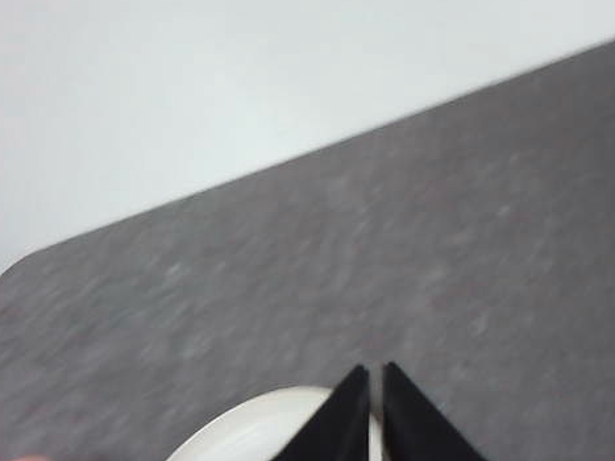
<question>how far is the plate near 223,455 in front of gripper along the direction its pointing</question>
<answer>Around 0.240 m to go.</answer>
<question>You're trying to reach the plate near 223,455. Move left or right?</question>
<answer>Left, as far as I can tell.</answer>
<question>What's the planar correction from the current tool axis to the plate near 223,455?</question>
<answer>Shift 0.108 m left and 0.226 m down.</answer>
